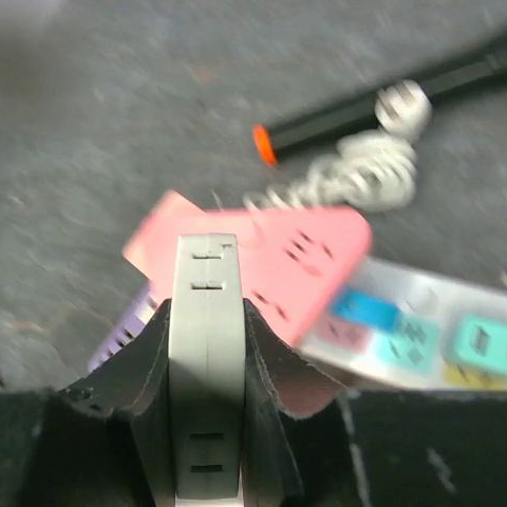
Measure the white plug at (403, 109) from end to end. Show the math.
Real size ~ 4.3 cm
Endpoints: (392, 87), (418, 138)
Size in the image = sqrt((418 - 392)**2 + (138 - 87)**2) = 57 px
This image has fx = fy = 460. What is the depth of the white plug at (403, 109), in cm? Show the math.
Depth = focal length * real size / size in the image = 460 * 4.3 / 57 = 34.7 cm
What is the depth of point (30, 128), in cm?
53.5
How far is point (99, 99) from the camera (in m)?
0.508
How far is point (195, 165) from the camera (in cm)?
43.7
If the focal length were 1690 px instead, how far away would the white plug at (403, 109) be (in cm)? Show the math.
Depth = focal length * real size / size in the image = 1690 * 4.3 / 57 = 127.5 cm
